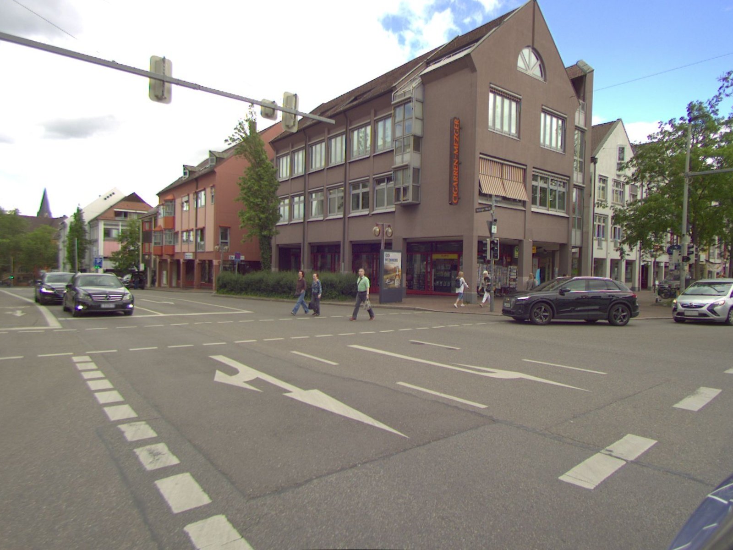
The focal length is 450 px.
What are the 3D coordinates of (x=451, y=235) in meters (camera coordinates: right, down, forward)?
(4.49, -2.03, 24.31)

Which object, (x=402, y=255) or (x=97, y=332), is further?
(x=402, y=255)

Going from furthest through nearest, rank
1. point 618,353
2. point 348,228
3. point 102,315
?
1. point 348,228
2. point 102,315
3. point 618,353

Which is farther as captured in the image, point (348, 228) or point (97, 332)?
point (348, 228)

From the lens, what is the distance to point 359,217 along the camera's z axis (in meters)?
29.5

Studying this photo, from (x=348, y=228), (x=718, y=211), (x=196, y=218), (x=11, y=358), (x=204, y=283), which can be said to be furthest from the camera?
(x=204, y=283)

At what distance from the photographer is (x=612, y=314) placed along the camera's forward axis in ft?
50.5

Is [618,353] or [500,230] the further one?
[500,230]

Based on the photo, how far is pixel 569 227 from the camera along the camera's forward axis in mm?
27933

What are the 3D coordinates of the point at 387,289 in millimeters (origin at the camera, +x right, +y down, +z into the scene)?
(1049, 696, 22499)

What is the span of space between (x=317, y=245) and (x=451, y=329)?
26872 millimetres

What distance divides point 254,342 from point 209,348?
4.08 feet

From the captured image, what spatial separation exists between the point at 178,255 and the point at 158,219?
392 inches

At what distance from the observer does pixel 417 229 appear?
2530 cm

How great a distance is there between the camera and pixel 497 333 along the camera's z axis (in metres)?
12.0

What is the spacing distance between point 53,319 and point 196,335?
6290mm

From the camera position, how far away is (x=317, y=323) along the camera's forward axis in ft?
45.5

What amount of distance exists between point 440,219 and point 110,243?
2869 inches

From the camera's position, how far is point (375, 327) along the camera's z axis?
13.2 m

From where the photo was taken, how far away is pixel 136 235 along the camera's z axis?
67743 millimetres

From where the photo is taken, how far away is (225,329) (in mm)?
11788

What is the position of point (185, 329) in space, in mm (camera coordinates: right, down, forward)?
(-4663, 1351, 11623)

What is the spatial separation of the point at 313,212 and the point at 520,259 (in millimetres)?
16558
